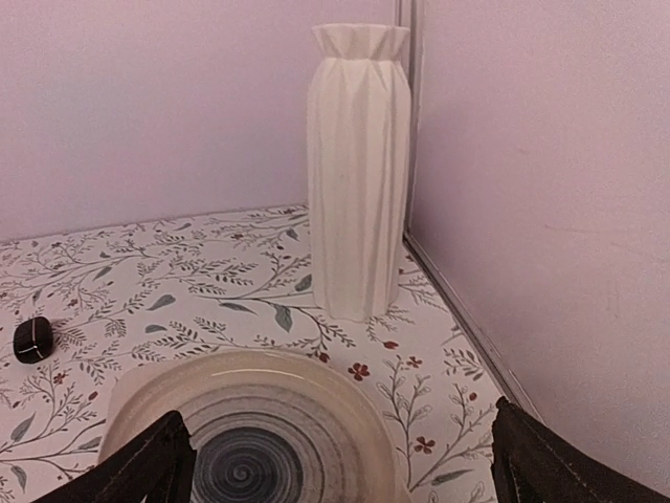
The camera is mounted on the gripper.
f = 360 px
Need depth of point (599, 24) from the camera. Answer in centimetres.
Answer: 15.4 cm.
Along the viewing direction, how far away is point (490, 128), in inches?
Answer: Estimated at 12.1 in.
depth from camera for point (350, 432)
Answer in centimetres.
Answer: 20.6 cm or so.
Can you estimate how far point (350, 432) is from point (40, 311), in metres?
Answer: Roughly 0.357 m in a straight line.
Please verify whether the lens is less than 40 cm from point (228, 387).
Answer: Yes
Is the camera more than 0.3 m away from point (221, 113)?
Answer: Yes
